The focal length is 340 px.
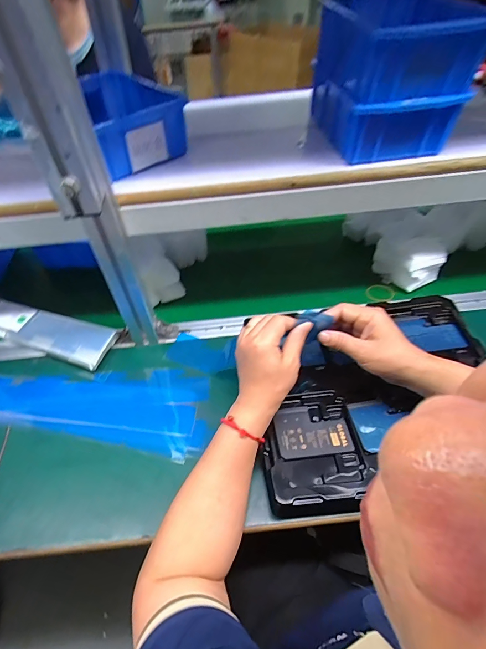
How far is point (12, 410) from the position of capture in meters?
0.47

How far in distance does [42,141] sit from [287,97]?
1.509 feet

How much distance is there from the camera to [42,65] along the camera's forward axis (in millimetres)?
274

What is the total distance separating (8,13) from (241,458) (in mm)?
401

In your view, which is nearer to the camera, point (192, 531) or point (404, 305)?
point (192, 531)

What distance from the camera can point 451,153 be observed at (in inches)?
19.25

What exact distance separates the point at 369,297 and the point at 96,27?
2.004 feet

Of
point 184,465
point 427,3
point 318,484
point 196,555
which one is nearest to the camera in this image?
point 196,555

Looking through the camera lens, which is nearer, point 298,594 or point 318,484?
point 318,484

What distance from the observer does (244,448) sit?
0.36 m

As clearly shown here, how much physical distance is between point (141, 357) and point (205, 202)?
25.5 centimetres

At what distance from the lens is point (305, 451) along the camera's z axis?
401mm

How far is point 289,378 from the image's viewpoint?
1.254 ft

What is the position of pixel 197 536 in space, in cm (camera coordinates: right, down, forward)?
(-4.6, 21.6, 31.7)

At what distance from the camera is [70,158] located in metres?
0.32

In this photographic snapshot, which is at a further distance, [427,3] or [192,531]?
[427,3]

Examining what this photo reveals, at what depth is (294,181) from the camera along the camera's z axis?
451 mm

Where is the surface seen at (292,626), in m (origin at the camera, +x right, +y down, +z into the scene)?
(0.066, 0.404, 0.411)

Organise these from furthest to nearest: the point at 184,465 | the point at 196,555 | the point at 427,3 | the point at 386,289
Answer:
the point at 386,289, the point at 427,3, the point at 184,465, the point at 196,555

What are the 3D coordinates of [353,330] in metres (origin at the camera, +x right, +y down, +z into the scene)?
(0.139, 0.013, 0.449)

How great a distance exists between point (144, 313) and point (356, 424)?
34.1 cm

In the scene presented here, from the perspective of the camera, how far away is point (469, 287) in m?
0.68
